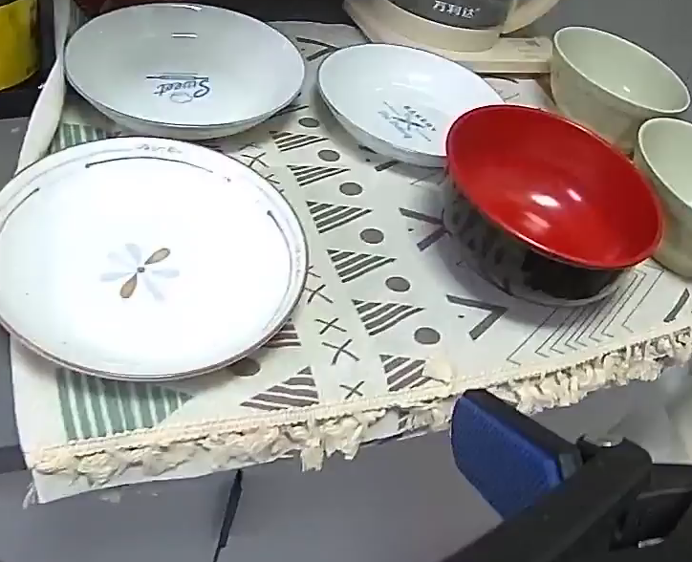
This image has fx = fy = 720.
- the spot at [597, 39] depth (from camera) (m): 0.685
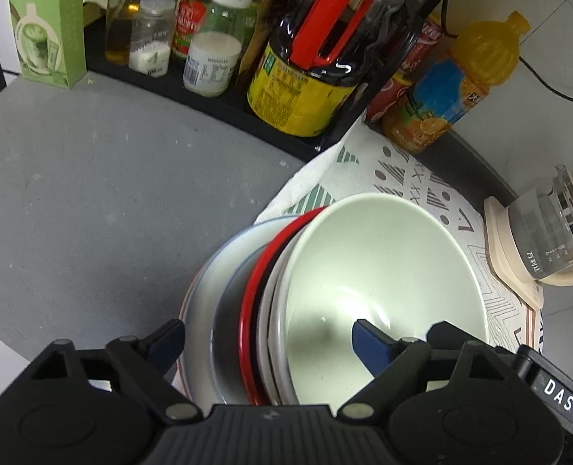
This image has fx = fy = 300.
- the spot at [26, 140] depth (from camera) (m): 0.214
